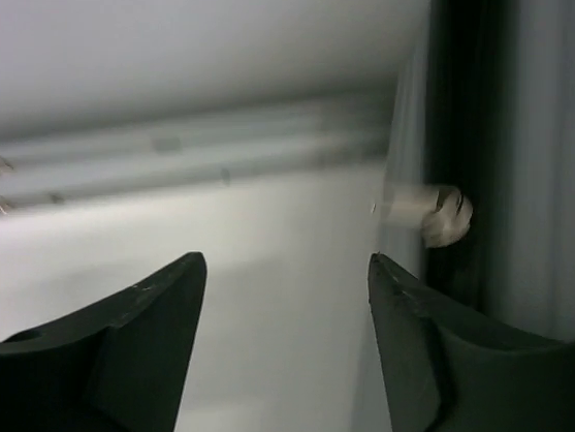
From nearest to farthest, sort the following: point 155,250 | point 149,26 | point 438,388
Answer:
point 438,388, point 149,26, point 155,250

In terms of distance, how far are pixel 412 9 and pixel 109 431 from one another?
0.253 meters

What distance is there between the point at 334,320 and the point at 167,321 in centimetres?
16.6

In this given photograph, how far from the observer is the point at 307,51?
259 mm

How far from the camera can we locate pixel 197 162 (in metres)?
0.289

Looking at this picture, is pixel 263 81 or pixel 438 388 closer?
pixel 438 388

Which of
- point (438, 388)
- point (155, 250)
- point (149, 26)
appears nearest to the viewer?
point (438, 388)

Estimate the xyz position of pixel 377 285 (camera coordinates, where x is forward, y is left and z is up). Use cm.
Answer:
(13.2, -3.0, -2.3)

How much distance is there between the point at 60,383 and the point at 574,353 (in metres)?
0.069

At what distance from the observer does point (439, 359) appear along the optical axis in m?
0.072

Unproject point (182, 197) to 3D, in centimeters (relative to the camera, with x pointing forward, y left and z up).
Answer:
(27.5, 7.1, 1.2)

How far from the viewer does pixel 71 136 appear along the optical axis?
11.77 inches

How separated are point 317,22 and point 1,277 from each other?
0.253 meters

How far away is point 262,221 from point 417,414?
0.195 meters

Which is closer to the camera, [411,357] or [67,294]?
[411,357]

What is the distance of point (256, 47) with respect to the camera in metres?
0.248

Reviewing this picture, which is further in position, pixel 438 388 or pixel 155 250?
pixel 155 250

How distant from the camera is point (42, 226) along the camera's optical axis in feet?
0.880

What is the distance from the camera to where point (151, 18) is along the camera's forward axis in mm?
211

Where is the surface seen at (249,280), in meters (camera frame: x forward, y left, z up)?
(0.262, 0.025, -0.042)

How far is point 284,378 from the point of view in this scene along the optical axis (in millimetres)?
251

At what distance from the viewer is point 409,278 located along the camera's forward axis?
0.366ft

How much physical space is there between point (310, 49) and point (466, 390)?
238 millimetres
